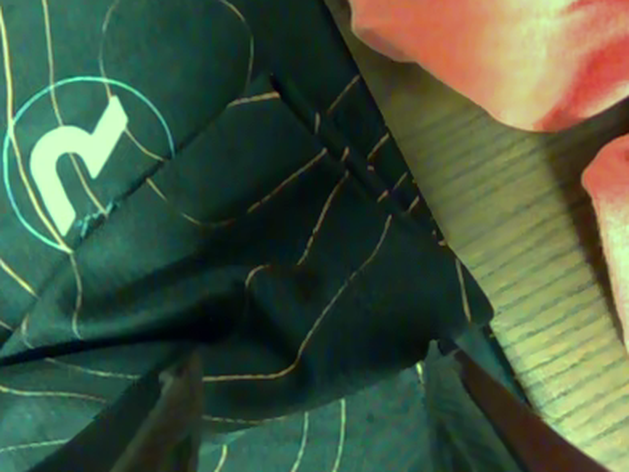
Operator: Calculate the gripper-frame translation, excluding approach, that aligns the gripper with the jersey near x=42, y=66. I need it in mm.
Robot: left: 67, then up: 46
